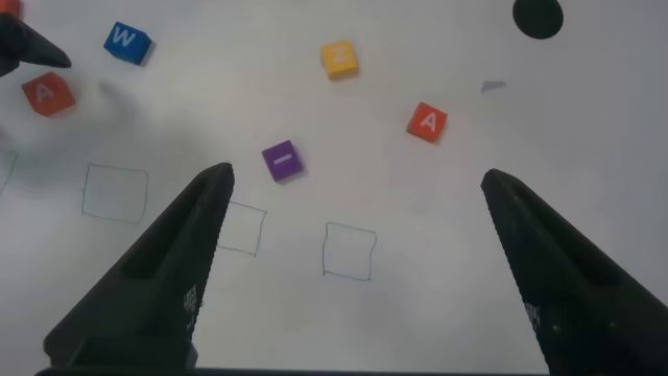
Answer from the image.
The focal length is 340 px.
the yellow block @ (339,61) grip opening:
3.1 centimeters
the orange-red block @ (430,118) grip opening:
3.1 centimeters
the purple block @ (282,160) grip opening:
2.7 centimeters
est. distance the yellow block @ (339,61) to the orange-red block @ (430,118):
10.7 centimeters
